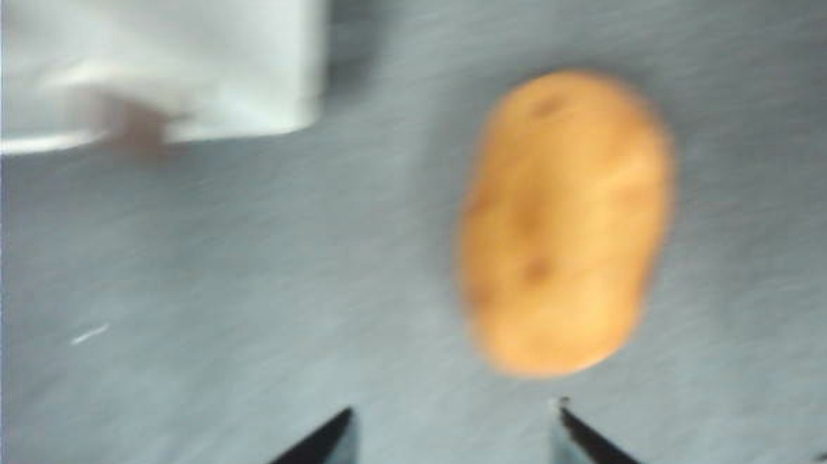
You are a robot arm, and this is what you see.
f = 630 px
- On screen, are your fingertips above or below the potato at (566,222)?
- below
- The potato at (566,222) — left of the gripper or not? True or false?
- false
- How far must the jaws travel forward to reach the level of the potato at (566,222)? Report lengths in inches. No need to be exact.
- roughly 3 inches
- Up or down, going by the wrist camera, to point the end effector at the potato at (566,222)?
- up
